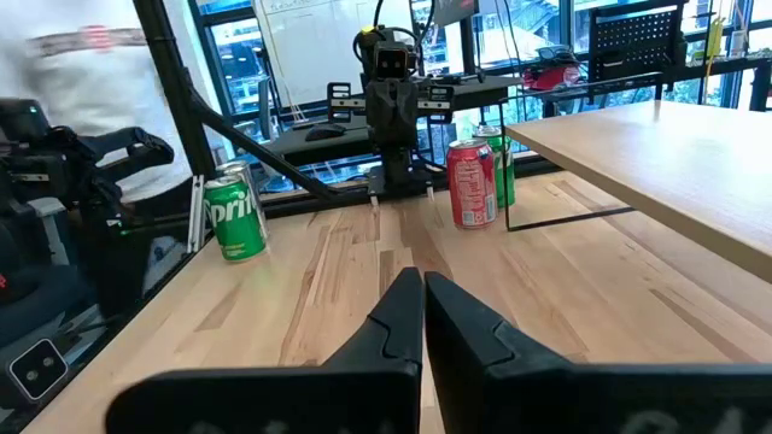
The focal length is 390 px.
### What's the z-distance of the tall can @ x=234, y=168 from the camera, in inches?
~24.0 in.

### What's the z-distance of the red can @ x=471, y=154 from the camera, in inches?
~20.9 in.

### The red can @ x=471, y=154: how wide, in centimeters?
~6.2 cm.

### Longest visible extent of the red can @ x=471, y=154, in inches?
~4.9 in.

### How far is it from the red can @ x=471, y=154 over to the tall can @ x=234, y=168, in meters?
~0.363 m.

